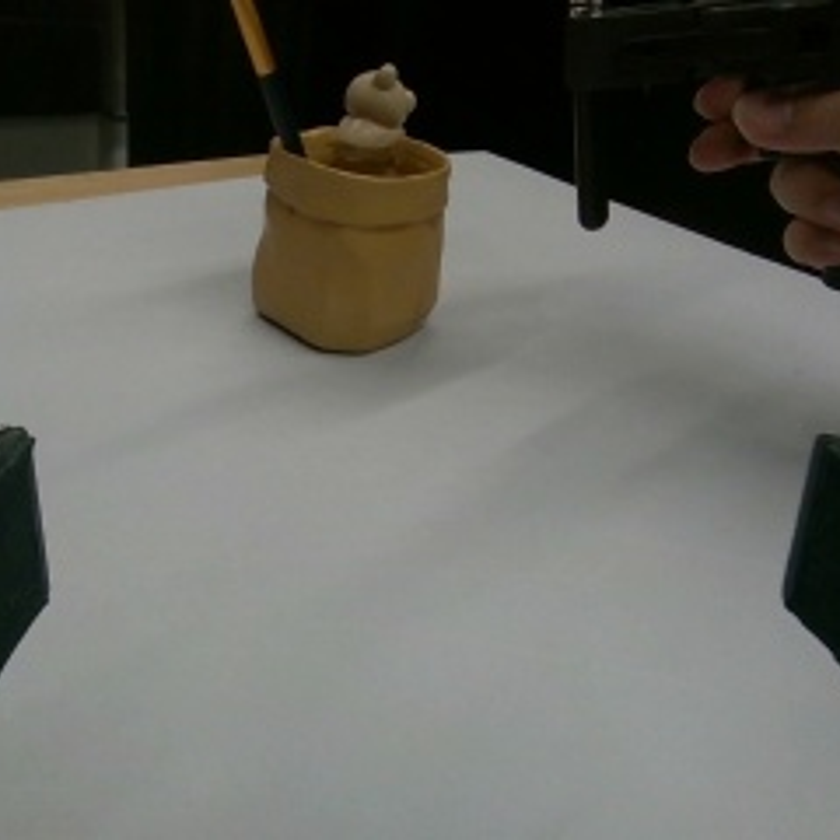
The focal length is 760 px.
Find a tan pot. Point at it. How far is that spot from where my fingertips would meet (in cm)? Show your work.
Where the fingertips would meet: pixel (401, 471), depth ≈ 11.4 cm
Tan pot: pixel (355, 225), depth ≈ 29.1 cm
Forward = object depth − fingertip depth = 29.1 − 11.4 = 17.7 cm
Right of the fingertips ≈ -0.3 cm
Down from the fingertips ≈ -8.2 cm
Straight-line distance = √(forward² + right² + down²) = √(17.7² + (-0.3)² + (-8.2)²) = 19.5 cm
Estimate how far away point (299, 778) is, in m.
0.167
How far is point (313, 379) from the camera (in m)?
0.308
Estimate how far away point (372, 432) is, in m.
0.283
